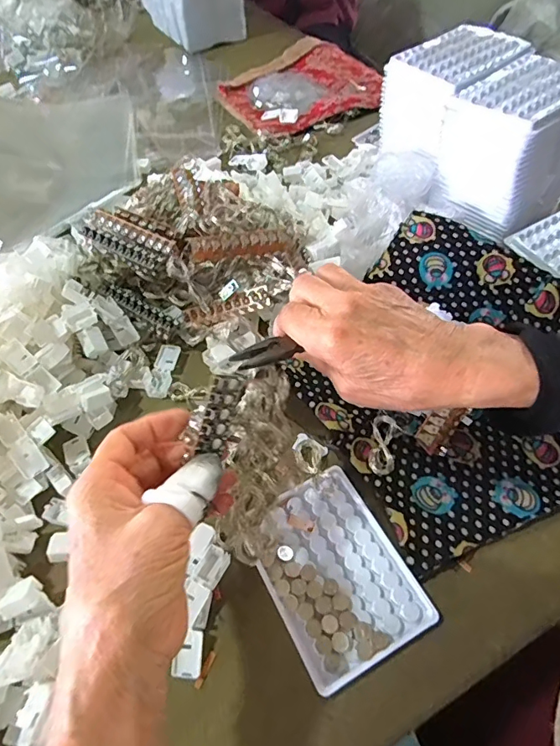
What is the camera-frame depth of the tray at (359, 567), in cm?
34.3
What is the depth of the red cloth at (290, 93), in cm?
78.4
